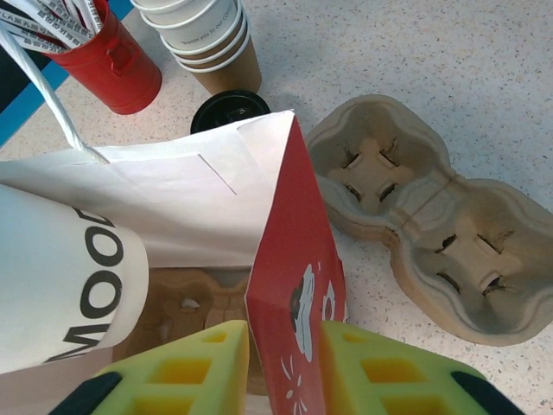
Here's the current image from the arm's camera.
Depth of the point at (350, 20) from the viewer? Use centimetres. 43.6 centimetres
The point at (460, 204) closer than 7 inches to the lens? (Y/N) N
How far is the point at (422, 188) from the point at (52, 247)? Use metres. 0.233 metres
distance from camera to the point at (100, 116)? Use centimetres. 48.8 centimetres
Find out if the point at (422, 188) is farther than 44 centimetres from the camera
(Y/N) N
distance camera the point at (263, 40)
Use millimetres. 460 millimetres
